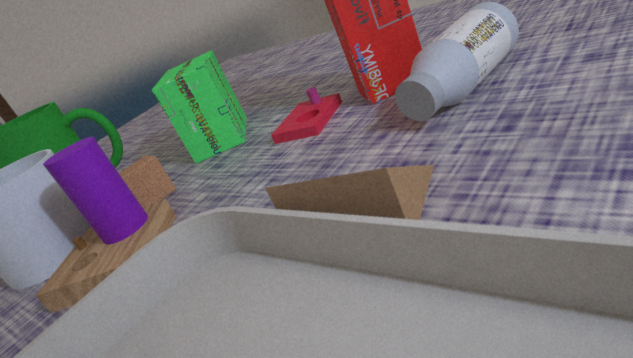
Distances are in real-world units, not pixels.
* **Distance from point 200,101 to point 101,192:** 14.7 cm
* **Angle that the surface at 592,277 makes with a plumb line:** 0 degrees
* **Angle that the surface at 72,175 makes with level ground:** 90 degrees
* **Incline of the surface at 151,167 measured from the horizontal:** 90 degrees
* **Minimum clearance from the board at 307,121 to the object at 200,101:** 4.5 cm
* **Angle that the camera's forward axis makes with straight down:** 64 degrees
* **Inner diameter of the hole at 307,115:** 2.3 cm
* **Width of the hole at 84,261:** 1.8 cm
